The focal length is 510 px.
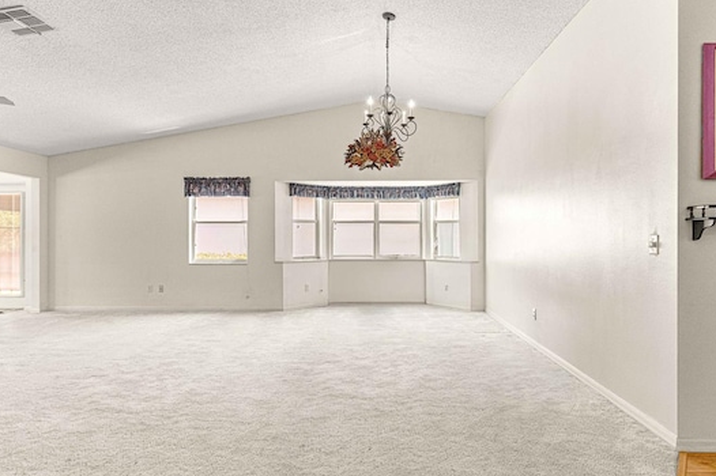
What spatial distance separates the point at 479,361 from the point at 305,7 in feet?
11.9

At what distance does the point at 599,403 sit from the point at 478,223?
491cm

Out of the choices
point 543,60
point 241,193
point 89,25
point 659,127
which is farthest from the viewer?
point 241,193

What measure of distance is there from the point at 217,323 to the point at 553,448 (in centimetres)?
535

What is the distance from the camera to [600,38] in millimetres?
3851

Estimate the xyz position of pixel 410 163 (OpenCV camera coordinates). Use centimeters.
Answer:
(86, -121, 840)

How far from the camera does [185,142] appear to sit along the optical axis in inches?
337

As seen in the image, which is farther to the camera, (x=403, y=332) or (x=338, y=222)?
(x=338, y=222)

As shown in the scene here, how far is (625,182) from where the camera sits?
339cm

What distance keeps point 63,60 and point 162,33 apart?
113 cm

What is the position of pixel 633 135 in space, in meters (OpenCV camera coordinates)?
(1.80, -0.67, 3.29)

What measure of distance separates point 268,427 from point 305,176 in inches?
227

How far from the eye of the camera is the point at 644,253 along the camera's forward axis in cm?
314

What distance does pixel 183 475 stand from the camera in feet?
8.34

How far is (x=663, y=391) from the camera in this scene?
2942mm

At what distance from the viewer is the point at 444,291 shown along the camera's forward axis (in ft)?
29.0

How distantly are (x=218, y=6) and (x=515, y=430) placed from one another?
395cm

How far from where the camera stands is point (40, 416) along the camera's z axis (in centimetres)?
344

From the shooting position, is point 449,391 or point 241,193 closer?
point 449,391

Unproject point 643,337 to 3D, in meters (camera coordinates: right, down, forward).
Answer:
(1.80, 0.63, 3.18)

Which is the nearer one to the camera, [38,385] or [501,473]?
[501,473]

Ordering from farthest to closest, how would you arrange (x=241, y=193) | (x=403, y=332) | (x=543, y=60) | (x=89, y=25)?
1. (x=241, y=193)
2. (x=403, y=332)
3. (x=543, y=60)
4. (x=89, y=25)

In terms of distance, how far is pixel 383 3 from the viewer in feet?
15.1
